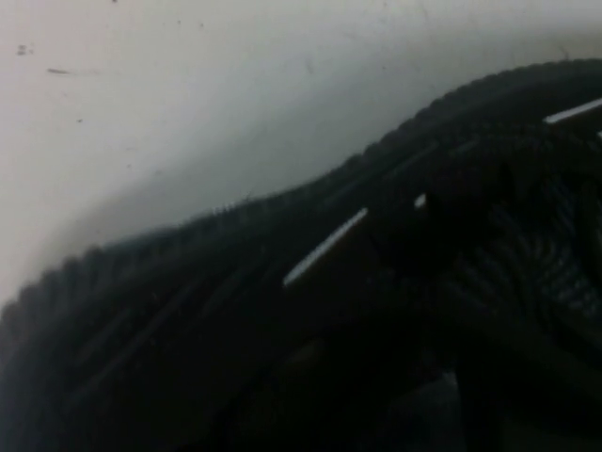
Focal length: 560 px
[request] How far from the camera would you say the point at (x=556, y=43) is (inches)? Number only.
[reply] 6.9
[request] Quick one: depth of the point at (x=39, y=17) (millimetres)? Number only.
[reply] 159
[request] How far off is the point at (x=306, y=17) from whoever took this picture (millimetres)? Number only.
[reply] 166
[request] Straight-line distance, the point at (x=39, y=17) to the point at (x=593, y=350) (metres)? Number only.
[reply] 0.158
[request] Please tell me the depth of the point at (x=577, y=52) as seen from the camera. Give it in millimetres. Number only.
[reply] 177
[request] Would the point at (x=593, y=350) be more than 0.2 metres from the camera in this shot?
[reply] No.
